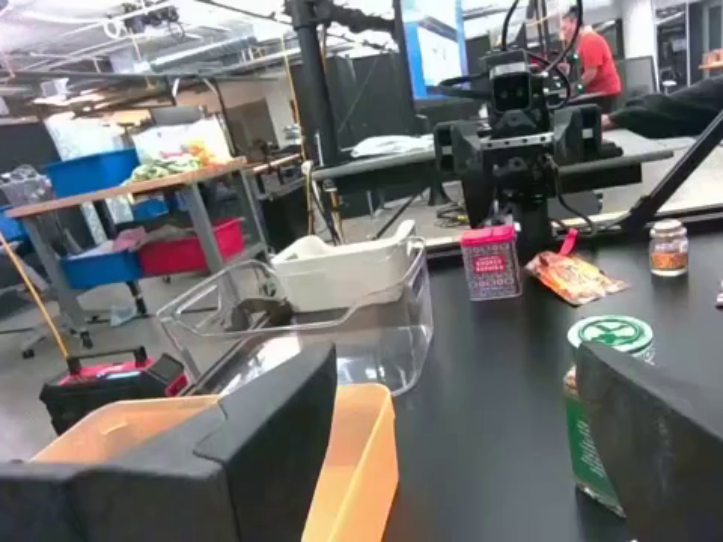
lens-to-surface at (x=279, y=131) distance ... 5.72 meters.
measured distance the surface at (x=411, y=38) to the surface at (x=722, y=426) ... 1.16 meters.
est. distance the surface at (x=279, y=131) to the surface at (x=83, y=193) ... 2.85 meters.
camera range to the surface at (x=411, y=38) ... 1.08 meters.
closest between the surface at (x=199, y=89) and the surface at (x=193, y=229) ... The surface at (x=193, y=229).
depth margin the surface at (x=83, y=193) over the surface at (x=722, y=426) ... 3.16 meters.
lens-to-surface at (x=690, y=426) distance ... 0.06 meters.
